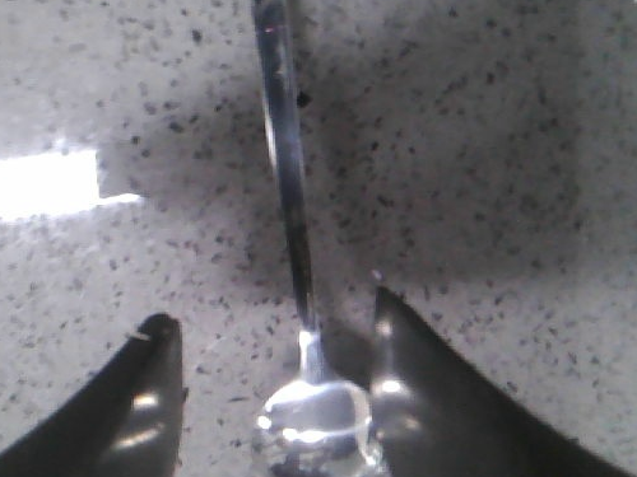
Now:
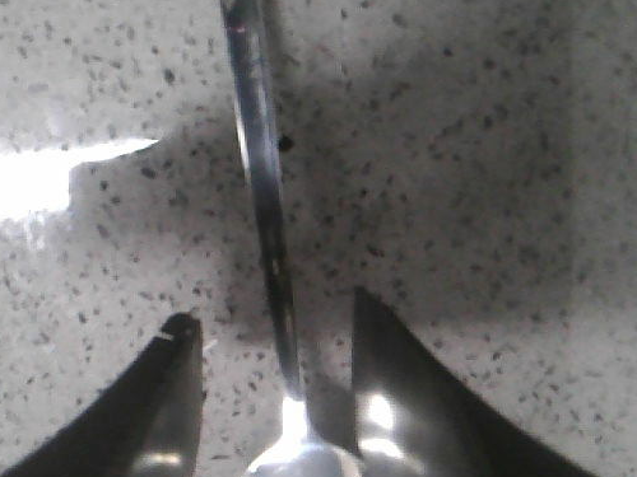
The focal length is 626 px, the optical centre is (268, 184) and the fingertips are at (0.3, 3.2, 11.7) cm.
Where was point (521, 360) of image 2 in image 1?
[522, 305]
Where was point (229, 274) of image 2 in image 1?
[250, 222]
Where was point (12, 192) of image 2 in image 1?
[49, 146]
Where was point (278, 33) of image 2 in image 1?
out of view
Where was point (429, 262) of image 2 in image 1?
[436, 211]
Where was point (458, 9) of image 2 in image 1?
out of view
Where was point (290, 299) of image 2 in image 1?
[307, 251]
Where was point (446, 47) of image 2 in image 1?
[451, 8]
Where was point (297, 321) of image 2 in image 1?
[312, 269]
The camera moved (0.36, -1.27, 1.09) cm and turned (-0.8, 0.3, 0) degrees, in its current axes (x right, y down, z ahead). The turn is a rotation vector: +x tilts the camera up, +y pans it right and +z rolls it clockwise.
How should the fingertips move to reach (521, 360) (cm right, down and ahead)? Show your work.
Match in image 1: (522, 305)
Lens distortion: small
Corrected for the turn = (522, 305) rotated by (0.8, -0.3, 0) degrees = (518, 296)
Parallax in y = 296 - 360 = -64 px
Pixels from centre = 296 - 184 = 112 px
Depth = (focal length · move down - pixels from centre · move ahead) / parallax = (626 · (-1.27) - 112 · 1.09) / (-64) = (-795.02 - 122.08) / (-64) = -917.1 / (-64) = 14.3 cm
Right of the camera = (x - centre x) · depth / focal length = (521 - 268) · 14.3 / 626 = 5.8 cm
Down from the camera = (y - centre y) · depth / focal length = (360 - 184) · 14.3 / 626 = 4.0 cm
From the fingertips = (right, down, depth) - fingertips = (5.8, 4.0, 14.3) - (0.3, 3.2, 11.7) = (5.5, 0.8, 2.6) cm
Between the fingers? no
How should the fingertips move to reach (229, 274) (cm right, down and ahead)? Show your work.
Match in image 1: (250, 222)
Lens distortion: small
Corrected for the turn = (250, 222) rotated by (0.8, -0.3, 0) degrees = (247, 213)
Parallax in y = 213 - 274 = -61 px
Pixels from centre = 213 - 184 = 29 px
Depth = (focal length · move down - pixels from centre · move ahead) / parallax = (626 · (-1.27) - 29 · 1.09) / (-61) = (-795.02 - 31.61) / (-61) = -826.63 / (-61) = 13.6 cm
Right of the camera = (x - centre x) · depth / focal length = (229 - 268) · 13.6 / 626 = -0.8 cm
Down from the camera = (y - centre y) · depth / focal length = (274 - 184) · 13.6 / 626 = 2.0 cm
From the fingertips = (right, down, depth) - fingertips = (-0.8, 2.0, 13.6) - (0.3, 3.2, 11.7) = (-1.1, -1.2, 1.9) cm
Between the fingers? no
